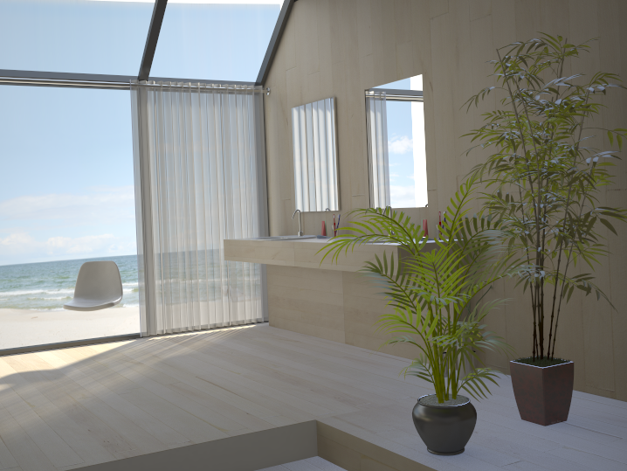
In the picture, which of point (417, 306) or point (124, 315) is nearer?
point (417, 306)

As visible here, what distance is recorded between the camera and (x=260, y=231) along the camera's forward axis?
6820 mm

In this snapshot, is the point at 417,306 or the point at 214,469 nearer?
the point at 417,306

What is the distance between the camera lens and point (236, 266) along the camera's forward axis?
6.70 meters

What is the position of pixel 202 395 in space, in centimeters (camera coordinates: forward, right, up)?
(430, -62, -88)

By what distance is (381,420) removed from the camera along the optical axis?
12.0 ft

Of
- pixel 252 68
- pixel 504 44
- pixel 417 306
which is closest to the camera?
pixel 417 306

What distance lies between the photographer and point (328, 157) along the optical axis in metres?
5.98

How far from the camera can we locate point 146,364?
5.23 metres

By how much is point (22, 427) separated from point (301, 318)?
9.22ft

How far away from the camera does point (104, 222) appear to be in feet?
52.8

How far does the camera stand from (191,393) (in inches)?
171

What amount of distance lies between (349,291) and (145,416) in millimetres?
2106

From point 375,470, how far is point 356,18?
11.3 feet

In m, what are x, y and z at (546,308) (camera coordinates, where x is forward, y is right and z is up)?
(4.23, 1.26, -0.39)

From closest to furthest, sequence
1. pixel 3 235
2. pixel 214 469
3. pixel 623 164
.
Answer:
pixel 214 469 → pixel 623 164 → pixel 3 235

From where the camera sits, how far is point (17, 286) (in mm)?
15510

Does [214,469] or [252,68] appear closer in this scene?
[214,469]

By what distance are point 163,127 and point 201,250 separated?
1.07 m

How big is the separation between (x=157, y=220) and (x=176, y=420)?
9.04 feet

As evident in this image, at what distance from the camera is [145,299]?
624 cm

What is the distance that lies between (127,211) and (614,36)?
44.6 ft

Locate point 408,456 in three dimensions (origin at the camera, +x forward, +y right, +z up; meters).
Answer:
(3.13, 0.38, -0.88)
